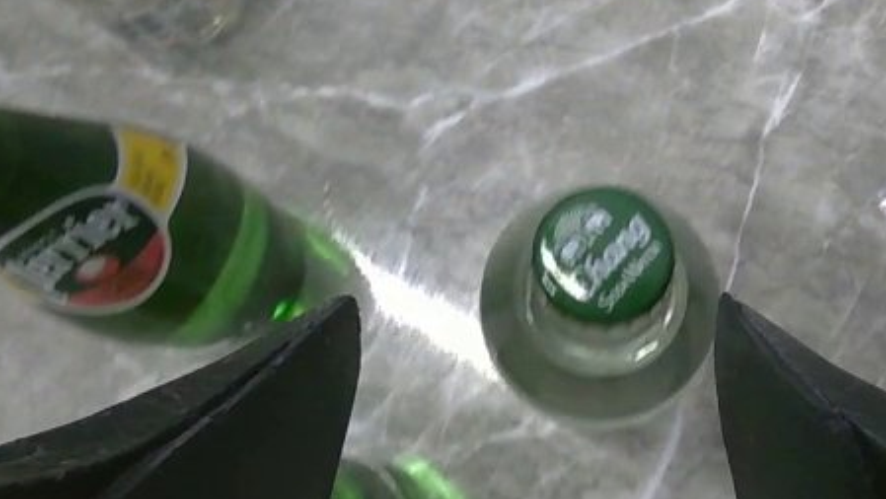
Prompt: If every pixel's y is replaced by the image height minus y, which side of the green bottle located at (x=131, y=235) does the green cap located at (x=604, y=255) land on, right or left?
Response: right

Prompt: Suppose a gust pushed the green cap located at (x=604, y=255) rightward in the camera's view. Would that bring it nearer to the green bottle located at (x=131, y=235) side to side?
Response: no

